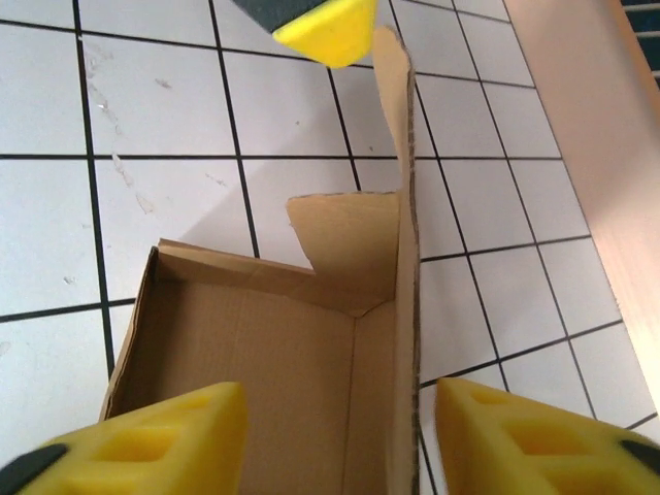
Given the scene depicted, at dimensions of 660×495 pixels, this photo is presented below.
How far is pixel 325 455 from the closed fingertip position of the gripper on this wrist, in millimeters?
202

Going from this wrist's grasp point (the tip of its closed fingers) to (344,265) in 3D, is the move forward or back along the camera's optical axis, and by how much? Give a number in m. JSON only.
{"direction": "forward", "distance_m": 0.128}

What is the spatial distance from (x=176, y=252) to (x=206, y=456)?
172mm

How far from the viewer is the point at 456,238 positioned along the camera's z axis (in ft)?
1.256

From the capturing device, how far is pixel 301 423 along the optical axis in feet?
0.877

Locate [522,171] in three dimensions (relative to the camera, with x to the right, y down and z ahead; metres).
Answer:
(0.215, -0.090, 0.453)

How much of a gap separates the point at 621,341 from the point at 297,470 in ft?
1.264

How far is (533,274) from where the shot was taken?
41.3 cm

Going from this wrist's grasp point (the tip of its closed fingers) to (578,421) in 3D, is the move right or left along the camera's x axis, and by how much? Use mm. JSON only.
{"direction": "right", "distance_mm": 40}

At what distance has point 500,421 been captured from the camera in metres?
0.069

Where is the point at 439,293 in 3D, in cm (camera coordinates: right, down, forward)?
(9.6, 3.6, 35.6)

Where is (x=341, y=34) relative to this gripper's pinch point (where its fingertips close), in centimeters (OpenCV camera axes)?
(0.2, -10.5, 3.8)

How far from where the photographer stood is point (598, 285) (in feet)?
1.477

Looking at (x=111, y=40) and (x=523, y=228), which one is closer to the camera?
(x=111, y=40)

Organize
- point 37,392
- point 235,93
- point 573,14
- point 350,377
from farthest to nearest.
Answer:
point 573,14 > point 235,93 > point 350,377 > point 37,392

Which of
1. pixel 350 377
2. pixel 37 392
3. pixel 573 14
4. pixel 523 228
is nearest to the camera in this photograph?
pixel 37 392

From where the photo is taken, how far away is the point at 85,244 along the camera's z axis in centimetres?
25.1

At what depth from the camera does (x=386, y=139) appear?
38.3 cm

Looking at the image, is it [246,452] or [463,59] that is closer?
[246,452]

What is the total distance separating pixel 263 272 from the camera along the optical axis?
0.839ft

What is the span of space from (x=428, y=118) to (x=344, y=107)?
0.097 m

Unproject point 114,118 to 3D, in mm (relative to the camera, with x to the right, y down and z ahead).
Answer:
(-150, -93, 282)

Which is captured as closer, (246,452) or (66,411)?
(66,411)

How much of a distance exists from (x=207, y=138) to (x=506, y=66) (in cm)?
39.5

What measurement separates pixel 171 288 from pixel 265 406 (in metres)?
0.097

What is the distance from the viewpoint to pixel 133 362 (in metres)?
0.239

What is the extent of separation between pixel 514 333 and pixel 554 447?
1.111ft
